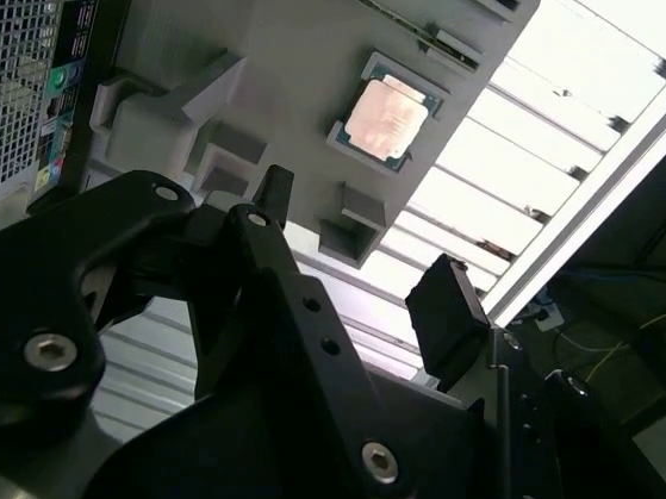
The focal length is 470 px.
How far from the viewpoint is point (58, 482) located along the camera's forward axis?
5.3cm

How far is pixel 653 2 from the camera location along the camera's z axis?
28.0 centimetres

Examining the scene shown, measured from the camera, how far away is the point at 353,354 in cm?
7.8

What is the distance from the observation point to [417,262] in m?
0.379

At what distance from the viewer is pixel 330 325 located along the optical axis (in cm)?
8.1

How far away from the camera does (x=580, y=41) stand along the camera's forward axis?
29.2 centimetres

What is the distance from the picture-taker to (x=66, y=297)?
6.7cm

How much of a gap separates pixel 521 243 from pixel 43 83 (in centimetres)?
33.5

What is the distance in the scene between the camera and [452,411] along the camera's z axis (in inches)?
3.50

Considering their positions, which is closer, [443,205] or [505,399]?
[505,399]

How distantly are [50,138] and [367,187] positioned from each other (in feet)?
0.683

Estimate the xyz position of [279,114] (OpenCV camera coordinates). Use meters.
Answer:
(-0.036, -0.090, 0.314)

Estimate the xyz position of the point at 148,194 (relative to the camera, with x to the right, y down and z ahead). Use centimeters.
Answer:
(-3.9, -1.2, 10.0)

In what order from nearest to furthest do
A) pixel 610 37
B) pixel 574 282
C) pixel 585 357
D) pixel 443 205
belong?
pixel 610 37, pixel 443 205, pixel 574 282, pixel 585 357

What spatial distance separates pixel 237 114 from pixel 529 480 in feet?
0.950

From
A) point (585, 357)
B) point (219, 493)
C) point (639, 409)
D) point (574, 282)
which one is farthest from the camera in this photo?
point (639, 409)

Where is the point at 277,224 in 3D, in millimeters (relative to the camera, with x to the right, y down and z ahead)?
(-13, -6, 112)

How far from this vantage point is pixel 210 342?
101 mm

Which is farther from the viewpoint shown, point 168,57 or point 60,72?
point 168,57

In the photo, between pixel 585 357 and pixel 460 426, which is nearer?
pixel 460 426

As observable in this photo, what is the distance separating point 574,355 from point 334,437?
1626 millimetres

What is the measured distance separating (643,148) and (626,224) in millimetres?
1049

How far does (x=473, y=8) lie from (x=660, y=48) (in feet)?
0.403
